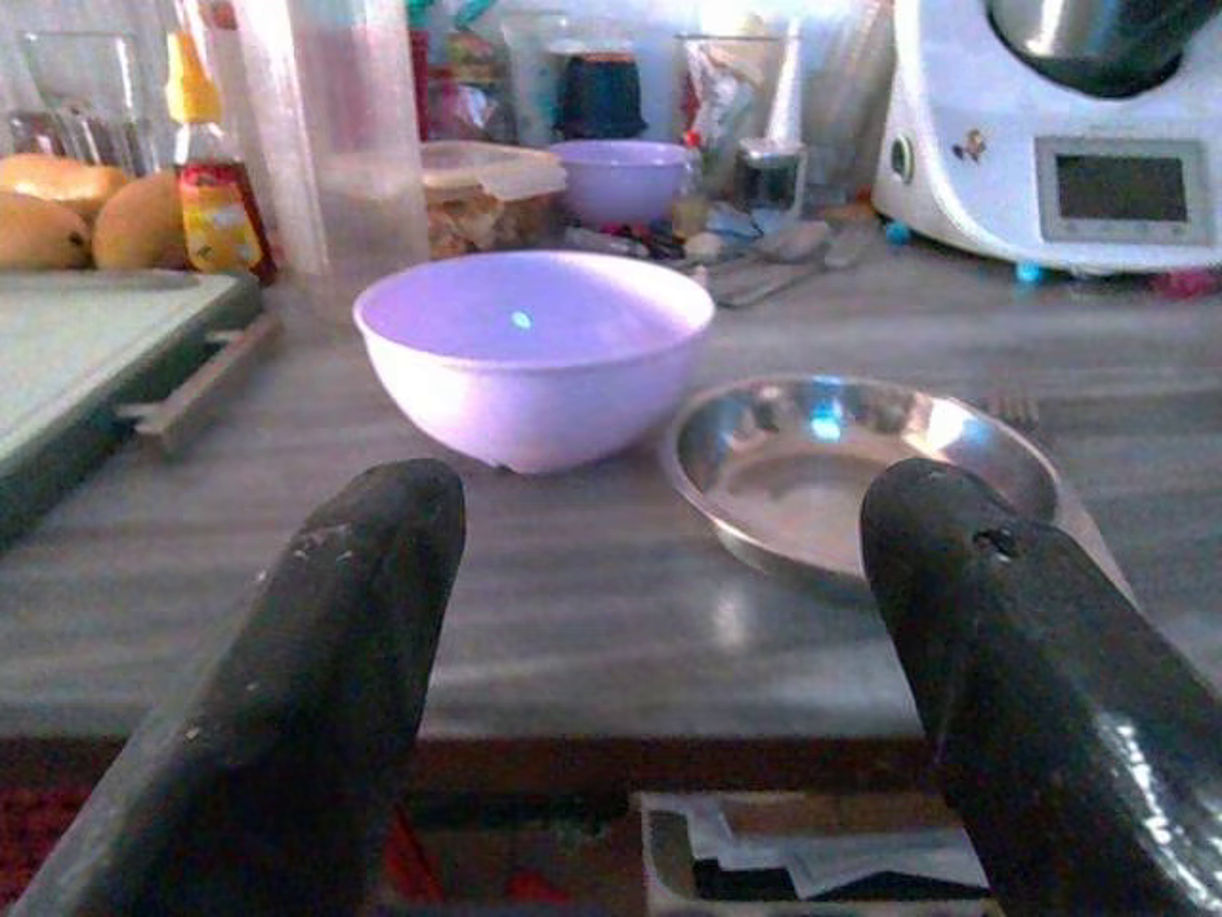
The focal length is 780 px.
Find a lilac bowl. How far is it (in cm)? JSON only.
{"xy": [478, 335], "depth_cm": 36.2}
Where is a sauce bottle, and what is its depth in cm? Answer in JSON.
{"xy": [226, 237], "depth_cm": 51.1}
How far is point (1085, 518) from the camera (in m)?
0.290
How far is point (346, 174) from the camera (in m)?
0.439
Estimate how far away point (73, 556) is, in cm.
27.0
